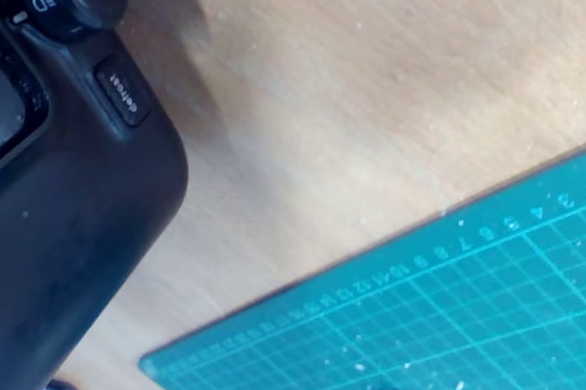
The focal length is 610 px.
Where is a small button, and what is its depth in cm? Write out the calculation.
Location: (120, 87)
Opposite edges: (104, 60), (144, 119)
Size in pixels = sqrt((144 - 104)^2 + (119 - 60)^2) = 71 px
Real size ≈ 3.1 cm
Depth = focal length * real size / size in pixels = 610 * 3.1 / 71 = 26.6 cm
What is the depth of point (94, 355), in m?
0.537
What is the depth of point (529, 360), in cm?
36.3
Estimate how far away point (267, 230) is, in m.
0.380
